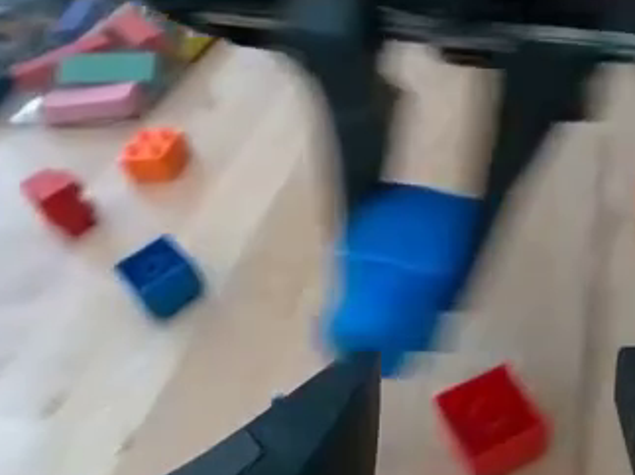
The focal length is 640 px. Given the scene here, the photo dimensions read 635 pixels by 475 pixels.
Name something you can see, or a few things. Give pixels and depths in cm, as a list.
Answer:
- red block (488,424): 22.3 cm

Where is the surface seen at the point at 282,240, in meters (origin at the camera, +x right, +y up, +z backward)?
(-0.018, -0.002, -0.366)

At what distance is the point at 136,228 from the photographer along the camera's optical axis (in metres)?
0.410

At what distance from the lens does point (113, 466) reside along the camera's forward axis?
28.5cm

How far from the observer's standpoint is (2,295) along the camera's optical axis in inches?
15.61

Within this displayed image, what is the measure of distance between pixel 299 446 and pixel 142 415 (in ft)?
0.819

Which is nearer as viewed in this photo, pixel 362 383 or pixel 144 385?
pixel 362 383

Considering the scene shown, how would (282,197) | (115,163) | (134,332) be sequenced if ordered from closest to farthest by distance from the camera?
(134,332), (282,197), (115,163)

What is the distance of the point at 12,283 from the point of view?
1.319ft

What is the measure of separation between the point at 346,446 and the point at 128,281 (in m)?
0.274

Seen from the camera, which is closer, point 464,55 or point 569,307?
point 464,55

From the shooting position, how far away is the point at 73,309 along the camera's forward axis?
14.59 inches

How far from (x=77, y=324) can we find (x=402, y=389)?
0.607ft

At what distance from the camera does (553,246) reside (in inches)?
11.98

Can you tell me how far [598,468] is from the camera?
0.715 feet

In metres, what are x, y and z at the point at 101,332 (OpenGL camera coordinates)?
(-0.109, -0.050, -0.350)

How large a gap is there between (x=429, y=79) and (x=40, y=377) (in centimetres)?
30.3

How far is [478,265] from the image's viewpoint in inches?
7.08
